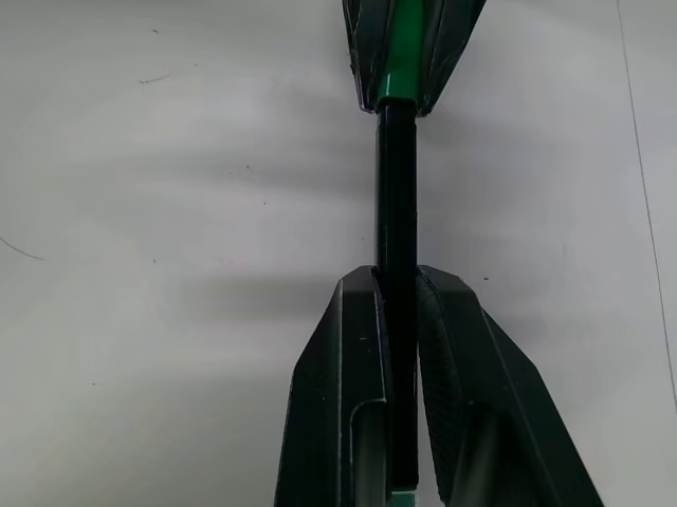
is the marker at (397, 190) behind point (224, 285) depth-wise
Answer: no
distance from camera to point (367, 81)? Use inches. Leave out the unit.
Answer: 3.9
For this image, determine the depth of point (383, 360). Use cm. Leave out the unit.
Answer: 6.4
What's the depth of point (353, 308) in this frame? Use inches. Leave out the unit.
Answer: 3.0
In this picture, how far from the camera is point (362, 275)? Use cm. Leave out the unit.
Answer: 9.5
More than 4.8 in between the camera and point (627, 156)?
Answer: yes
